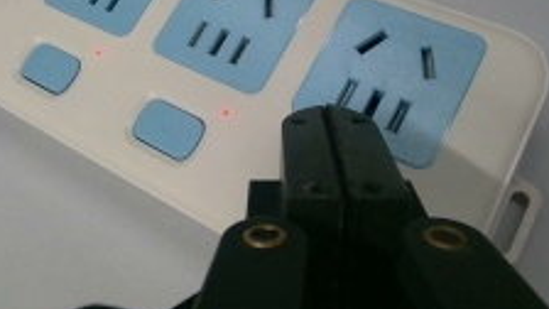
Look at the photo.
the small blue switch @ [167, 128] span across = 1.1 centimeters
